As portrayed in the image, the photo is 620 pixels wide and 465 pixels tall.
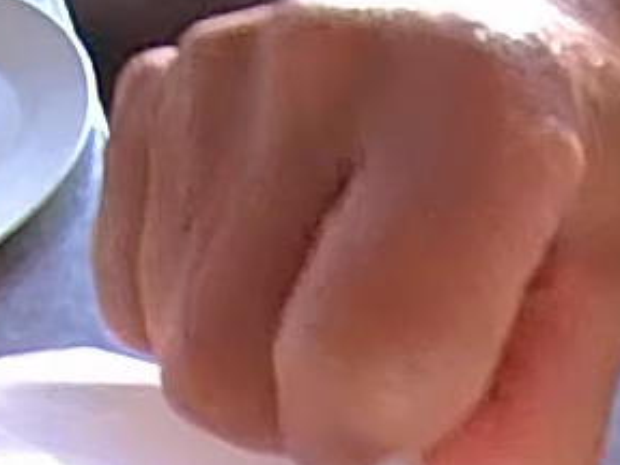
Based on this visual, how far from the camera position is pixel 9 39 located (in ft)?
2.447

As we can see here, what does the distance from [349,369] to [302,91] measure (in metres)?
0.039

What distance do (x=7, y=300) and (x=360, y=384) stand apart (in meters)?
0.480

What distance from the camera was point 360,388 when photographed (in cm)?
15.3

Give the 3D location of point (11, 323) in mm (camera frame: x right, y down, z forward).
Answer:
(-135, 42, 605)

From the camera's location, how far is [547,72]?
0.170m

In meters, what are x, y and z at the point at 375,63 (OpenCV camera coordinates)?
(0.008, -0.021, 0.168)

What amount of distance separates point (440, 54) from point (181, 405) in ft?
0.187

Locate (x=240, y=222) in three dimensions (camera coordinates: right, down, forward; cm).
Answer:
(-0.9, -0.1, 17.9)

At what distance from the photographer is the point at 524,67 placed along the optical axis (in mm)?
166

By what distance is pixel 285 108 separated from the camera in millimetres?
174

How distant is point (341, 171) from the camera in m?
0.168

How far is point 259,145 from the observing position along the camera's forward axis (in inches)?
6.96

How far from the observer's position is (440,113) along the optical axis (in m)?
0.161

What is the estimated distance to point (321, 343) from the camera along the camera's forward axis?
154mm
